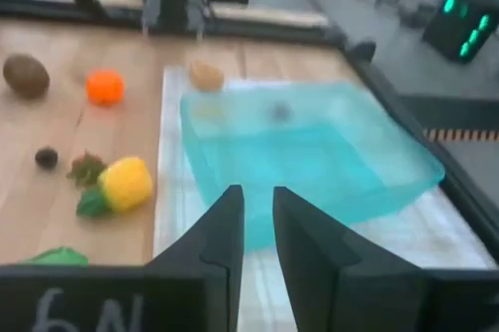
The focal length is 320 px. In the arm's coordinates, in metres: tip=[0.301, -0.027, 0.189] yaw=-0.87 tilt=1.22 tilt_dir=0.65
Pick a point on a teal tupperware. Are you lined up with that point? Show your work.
Teal tupperware: at (305, 137)
Where the gripper would land if lowered straight down: below the picture
Offset right in the picture ~ 0.136 m
Offset up in the picture ~ 0.293 m
Picture right, in the arm's axes = (cos(yaw), sin(yaw)) = (cos(-0.87), sin(-0.87)) = (0.645, -0.764)
Picture up, in the arm's axes = (-sin(yaw), cos(yaw)) = (0.764, 0.645)
Move = offset right * picture right + offset up * picture up = 0.136 * (0.645, -0.764) + 0.293 * (0.764, 0.645) = (0.312, 0.085) m
Target = tip + move = (0.301, -0.027) + (0.312, 0.085) = (0.613, 0.058) m
Length of the move = sqrt(0.312**2 + 0.085**2) = 0.323 m
Lined up (within 0.02 m)? 0.323 >= 0.02, so no
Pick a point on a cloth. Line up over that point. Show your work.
Cloth: at (426, 233)
Where the gripper would land if lowered straight down: below the picture
Offset right in the picture ~ 0.251 m
Offset up in the picture ~ 0.143 m
Picture right, in the arm's axes = (cos(yaw), sin(yaw)) = (cos(-0.87), sin(-0.87)) = (0.645, -0.764)
Picture up, in the arm's axes = (-sin(yaw), cos(yaw)) = (0.764, 0.645)
Move = offset right * picture right + offset up * picture up = 0.251 * (0.645, -0.764) + 0.143 * (0.764, 0.645) = (0.271, -0.100) m
Target = tip + move = (0.301, -0.027) + (0.271, -0.100) = (0.572, -0.127) m
Length of the move = sqrt(0.271**2 + (-0.100)**2) = 0.289 m
Already lined up (within 0.02 m)? 0.289 >= 0.02, so no
